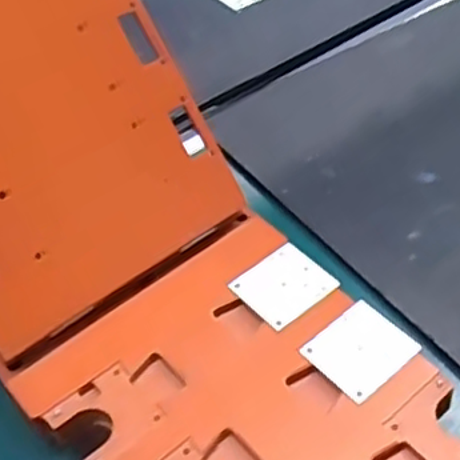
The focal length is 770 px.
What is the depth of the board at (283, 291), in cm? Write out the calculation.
Opposite edges: (251, 310), (316, 262)
Physical span ~ 4.6 cm
Span in the image = sqrt((316 - 251)**2 + (310 - 262)**2) = 81 px
Depth = focal length * physical span / span in the image = 770 * 4.6 / 81 = 43.7 cm
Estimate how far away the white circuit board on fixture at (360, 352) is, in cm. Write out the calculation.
Opposite edges: (327, 378), (391, 321)
Physical span ~ 4.5 cm
Span in the image = sqrt((391 - 327)**2 + (378 - 321)**2) = 86 px
Depth = focal length * physical span / span in the image = 770 * 4.5 / 86 = 40.3 cm
